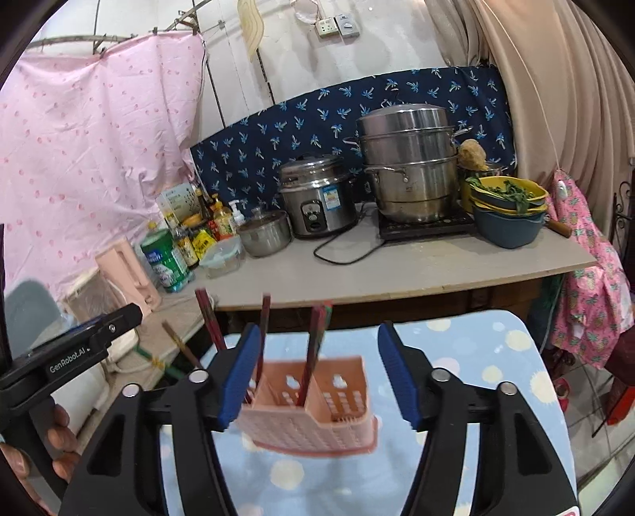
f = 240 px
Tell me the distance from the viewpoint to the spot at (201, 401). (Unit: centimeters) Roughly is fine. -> About 7 cm.
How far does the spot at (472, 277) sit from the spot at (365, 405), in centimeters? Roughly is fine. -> About 38 cm, straight-line.
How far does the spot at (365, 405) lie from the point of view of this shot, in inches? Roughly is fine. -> That's 9 in.
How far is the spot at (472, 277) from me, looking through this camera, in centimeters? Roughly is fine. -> I'd estimate 46 cm.
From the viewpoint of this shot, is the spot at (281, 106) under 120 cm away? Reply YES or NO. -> YES
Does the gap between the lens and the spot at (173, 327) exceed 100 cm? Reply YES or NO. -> NO
